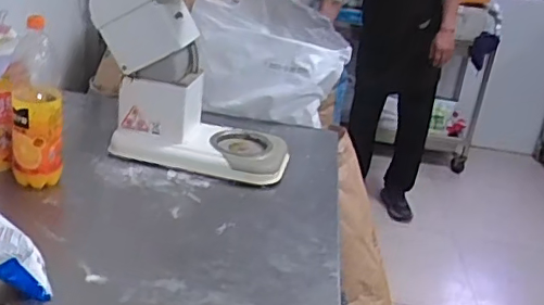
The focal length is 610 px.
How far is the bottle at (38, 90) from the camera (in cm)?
119.8
